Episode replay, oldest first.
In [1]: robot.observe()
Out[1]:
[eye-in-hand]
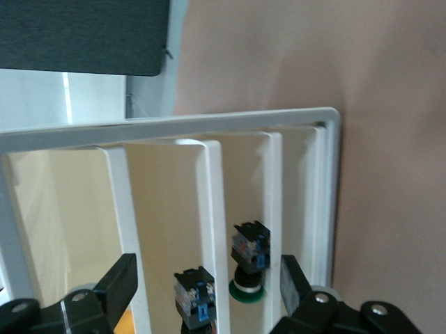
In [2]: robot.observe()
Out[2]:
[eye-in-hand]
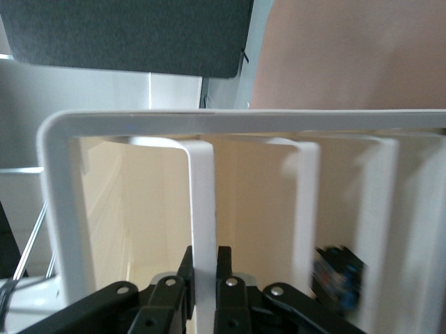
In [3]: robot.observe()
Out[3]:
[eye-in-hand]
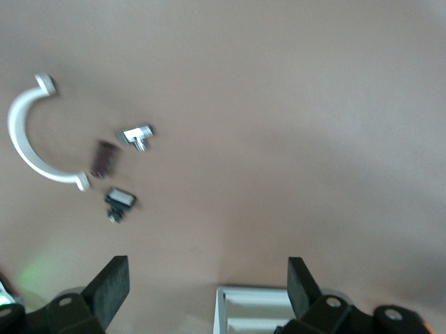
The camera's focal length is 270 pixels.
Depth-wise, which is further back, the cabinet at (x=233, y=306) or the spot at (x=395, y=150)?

The cabinet at (x=233, y=306) is the farther one.

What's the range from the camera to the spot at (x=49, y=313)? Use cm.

Roughly 10.2 centimetres from the viewpoint.

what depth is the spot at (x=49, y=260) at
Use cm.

57.0 centimetres, roughly.

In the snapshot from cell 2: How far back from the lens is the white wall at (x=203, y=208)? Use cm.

Maybe 13.0 centimetres.

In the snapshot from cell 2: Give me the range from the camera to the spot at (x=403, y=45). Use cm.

Depth: 26.7 centimetres.

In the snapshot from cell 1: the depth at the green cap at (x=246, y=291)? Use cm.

Somewhere near 27.6 centimetres.

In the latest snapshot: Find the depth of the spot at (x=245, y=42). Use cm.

42.6 centimetres.

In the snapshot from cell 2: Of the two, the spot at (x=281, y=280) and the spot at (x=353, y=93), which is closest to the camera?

The spot at (x=281, y=280) is nearer.

